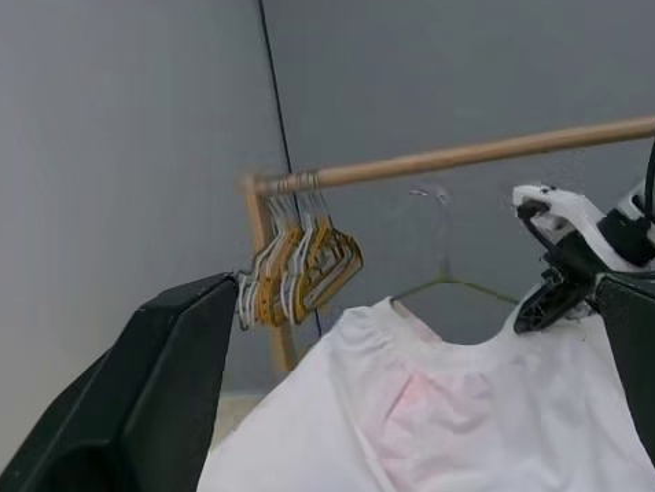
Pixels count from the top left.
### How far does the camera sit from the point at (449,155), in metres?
0.697 metres

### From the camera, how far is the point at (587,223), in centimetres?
43.2 centimetres

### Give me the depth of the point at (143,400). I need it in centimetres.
6.6 centimetres

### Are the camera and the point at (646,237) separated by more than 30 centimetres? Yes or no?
Yes

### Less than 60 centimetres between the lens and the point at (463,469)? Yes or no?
Yes

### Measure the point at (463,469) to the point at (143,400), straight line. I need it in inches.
16.0 inches

